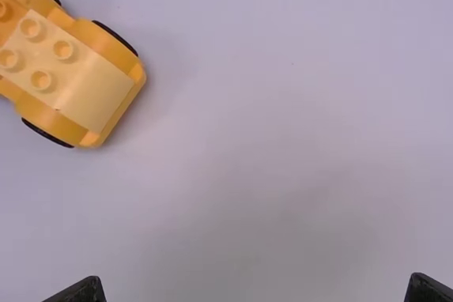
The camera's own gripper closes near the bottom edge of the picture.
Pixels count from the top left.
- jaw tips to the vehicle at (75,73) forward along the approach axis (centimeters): 7
